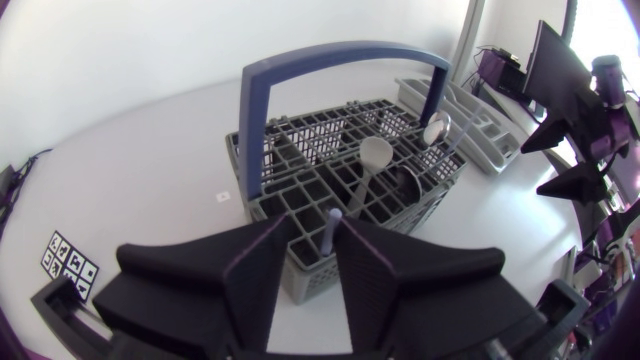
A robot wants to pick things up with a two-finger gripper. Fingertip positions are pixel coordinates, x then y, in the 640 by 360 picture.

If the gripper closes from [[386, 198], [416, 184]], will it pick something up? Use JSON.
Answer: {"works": true}

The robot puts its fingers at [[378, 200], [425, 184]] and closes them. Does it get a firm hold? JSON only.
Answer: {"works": true}

